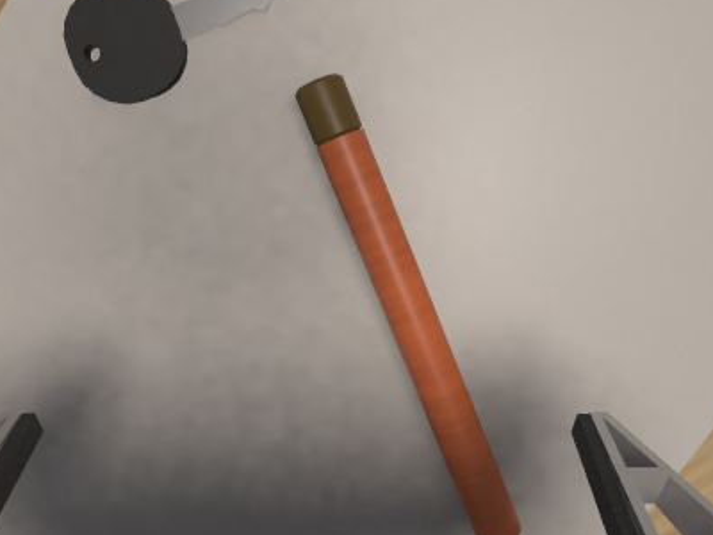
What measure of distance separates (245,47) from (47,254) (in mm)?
75

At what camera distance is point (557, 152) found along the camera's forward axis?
5.91 inches

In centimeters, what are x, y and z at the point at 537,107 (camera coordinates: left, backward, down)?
(-4.6, -14.8, -4.1)

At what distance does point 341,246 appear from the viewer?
0.506ft

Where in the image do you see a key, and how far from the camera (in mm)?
[148, 32], 142 mm

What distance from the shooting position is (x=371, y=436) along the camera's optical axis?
0.533ft

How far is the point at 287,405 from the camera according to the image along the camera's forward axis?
16.1 cm

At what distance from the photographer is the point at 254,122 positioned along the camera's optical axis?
14.9 centimetres

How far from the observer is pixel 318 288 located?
15.6 centimetres

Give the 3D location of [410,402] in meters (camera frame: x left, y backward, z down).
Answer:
(-0.015, -0.161, 0.037)

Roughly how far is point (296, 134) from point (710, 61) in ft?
0.348

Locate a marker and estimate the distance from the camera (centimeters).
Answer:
(410, 314), 14.4 centimeters

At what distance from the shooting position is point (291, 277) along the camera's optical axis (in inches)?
6.12

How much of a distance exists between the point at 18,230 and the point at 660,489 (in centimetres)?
15.7

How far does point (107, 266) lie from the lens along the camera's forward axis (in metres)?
0.155
